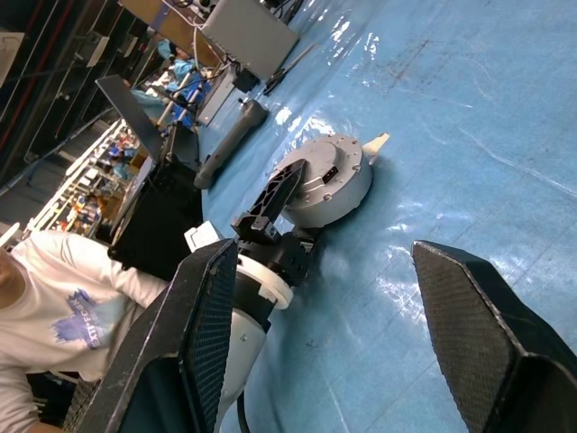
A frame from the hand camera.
how much behind point 497,23 is point 266,152
Report lengths in inches. Tell me briefly.
Around 10.8 in deeper.
For my depth test, please say which of point 274,187 and point 552,298 is the farther object. Answer in a sentence.
The farther one is point 274,187.
Who is nearer to the camera, point 403,280 or point 285,252? Tell me briefly.
Looks like point 403,280.
What's the camera depth reading for the round grey disc assembly at 339,179 (inches)? Tell me briefly.
11.3 in or so.
Distance between the round grey disc assembly at 339,179 and point 274,187 please
Report lengths in inches. Tell me briefly.
Roughly 2.1 in.
So how far away from us is point 279,203 in this picture (inches)? Answer in a sentence.
It's roughly 11.0 in from the lens.
